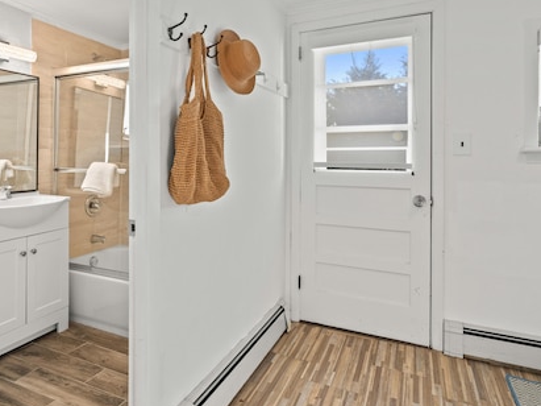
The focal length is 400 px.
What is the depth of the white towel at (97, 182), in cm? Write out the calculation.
Edge pixels: (109, 162), (97, 197)
True size ≈ 26.7 cm
Size in the image = √((109 - 97)² + (197 - 162)²) = 37 px
Distance from the camera = focal length × true size / size in the image = 400 × 26.7 / 37 = 288.6 cm
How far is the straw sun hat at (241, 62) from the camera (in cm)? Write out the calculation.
Edge pixels: (236, 32), (236, 93)
True size ≈ 27.3 cm
Size in the image = 93 - 32 = 61 px
Distance from the camera = focal length × true size / size in the image = 400 × 27.3 / 61 = 179.0 cm
